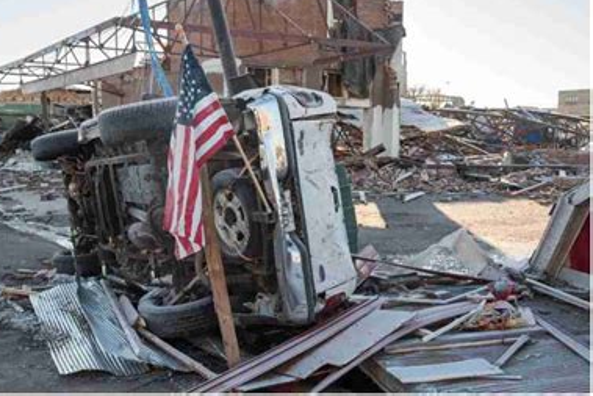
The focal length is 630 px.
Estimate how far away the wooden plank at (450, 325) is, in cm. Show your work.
Edge pixels: (421, 341), (486, 303)
Actual span ≈ 46.4 cm
Span in the image = √((486 - 421)² + (341 - 303)²) = 75 px
Distance = focal length × actual span / span in the image = 630 × 46.4 / 75 = 389.8 cm
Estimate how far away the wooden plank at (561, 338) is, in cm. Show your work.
Edge pixels: (535, 317), (590, 357)
Actual span ≈ 39.4 cm
Span in the image = √((590 - 535)² + (357 - 317)²) = 68 px
Distance = focal length × actual span / span in the image = 630 × 39.4 / 68 = 365.0 cm
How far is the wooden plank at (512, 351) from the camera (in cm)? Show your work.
Edge pixels: (496, 366), (527, 335)
Actual span ≈ 24.8 cm
Span in the image = √((527 - 496)² + (366 - 335)²) = 44 px
Distance = focal length × actual span / span in the image = 630 × 24.8 / 44 = 355.1 cm
